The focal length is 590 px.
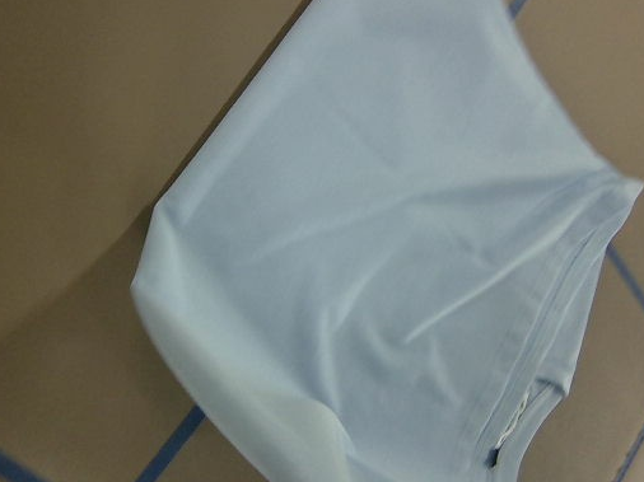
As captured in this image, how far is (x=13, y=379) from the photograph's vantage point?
0.940 feet

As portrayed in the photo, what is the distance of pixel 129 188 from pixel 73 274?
5.3cm

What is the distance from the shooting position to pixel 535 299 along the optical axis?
45.1 centimetres

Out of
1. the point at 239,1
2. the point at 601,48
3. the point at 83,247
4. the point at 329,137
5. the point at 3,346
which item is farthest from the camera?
the point at 601,48

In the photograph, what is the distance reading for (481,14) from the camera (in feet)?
1.337

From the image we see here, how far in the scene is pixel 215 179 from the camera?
1.071 feet

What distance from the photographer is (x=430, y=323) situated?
405 mm

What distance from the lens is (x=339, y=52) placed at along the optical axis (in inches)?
14.21

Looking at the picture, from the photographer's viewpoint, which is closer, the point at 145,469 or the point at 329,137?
the point at 145,469

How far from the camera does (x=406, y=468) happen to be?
1.329 feet

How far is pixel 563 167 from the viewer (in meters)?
0.455

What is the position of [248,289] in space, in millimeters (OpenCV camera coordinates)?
(-42, 28, 339)

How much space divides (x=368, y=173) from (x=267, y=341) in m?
0.122

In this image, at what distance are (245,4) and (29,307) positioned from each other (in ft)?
0.661

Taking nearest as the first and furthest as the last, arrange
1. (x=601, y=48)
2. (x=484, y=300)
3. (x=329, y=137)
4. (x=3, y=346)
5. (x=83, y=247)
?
(x=3, y=346) < (x=83, y=247) < (x=329, y=137) < (x=484, y=300) < (x=601, y=48)

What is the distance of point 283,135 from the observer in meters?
0.346

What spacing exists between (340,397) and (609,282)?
10.59 inches

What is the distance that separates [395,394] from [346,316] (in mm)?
69

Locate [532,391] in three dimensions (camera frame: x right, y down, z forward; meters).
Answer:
(0.162, 0.116, 0.464)

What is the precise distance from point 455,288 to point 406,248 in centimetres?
4.8

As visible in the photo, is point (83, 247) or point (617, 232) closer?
point (83, 247)

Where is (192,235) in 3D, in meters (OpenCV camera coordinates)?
(-0.071, -0.003, 0.322)

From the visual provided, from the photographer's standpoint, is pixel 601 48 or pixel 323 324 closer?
pixel 323 324
